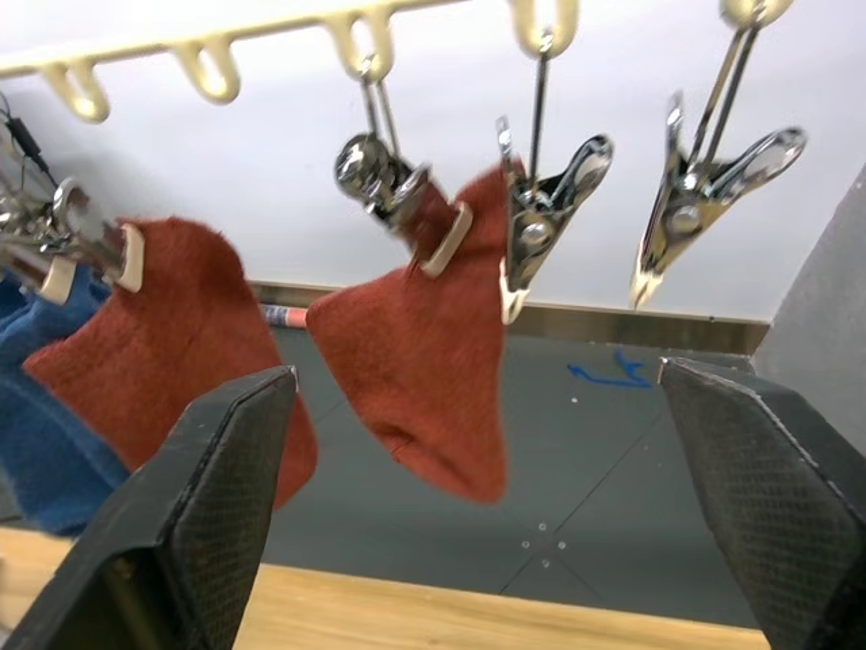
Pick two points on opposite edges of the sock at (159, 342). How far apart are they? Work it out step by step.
Real span: about 8.3 cm
Edges: (85, 421), (238, 260)
Span in pixels = sqrt((238 - 85)^2 + (421 - 260)^2) = 222 px
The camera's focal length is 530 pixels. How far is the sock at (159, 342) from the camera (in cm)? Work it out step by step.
Distance = focal length * real span / span in pixels = 530 * 8.3 / 222 = 19.8 cm
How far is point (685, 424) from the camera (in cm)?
9.8
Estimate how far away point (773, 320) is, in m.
1.01
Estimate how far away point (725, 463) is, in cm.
8.4
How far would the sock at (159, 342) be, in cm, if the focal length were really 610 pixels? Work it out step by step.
Distance = focal length * real span / span in pixels = 610 * 8.3 / 222 = 22.8 cm
